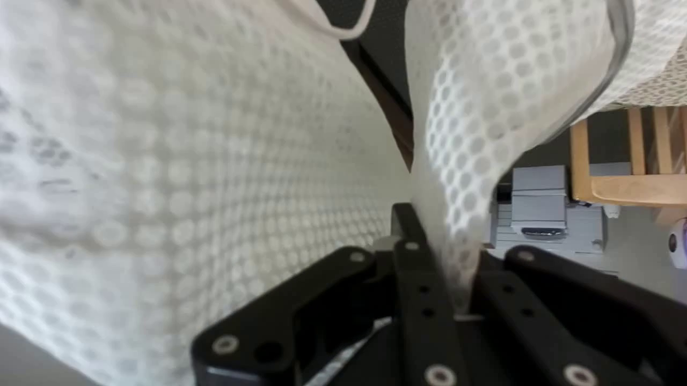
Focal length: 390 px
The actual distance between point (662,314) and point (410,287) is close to 6.0 cm.
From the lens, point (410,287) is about 9.8 cm away.
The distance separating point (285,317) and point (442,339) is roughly 3.7 cm.
